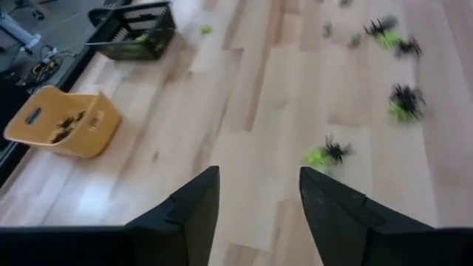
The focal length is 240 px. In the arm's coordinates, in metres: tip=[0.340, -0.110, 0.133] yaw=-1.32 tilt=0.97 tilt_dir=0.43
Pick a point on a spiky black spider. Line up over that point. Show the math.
Spiky black spider: at (408, 47)
Where the gripper would land: (287, 238)
Error right in the picture ≈ 0.169 m
Error up in the picture ≈ 0.202 m
Picture right, in the arm's axes = (cos(yaw), sin(yaw)) = (cos(-1.32), sin(-1.32)) = (0.248, -0.969)
Picture up, in the arm's axes = (-sin(yaw), cos(yaw)) = (0.969, 0.248)
Move = error right × picture right + error up × picture up = 0.169 × (0.248, -0.969) + 0.202 × (0.969, 0.248) = (0.238, -0.114) m
Goal = tip + move = (0.340, -0.110) + (0.238, -0.114) = (0.578, -0.224) m
Distance to move = √(0.238² + (-0.114)²) = 0.264 m
Lined up already (within 0.02 m)? 0.264 ≥ 0.02, so no
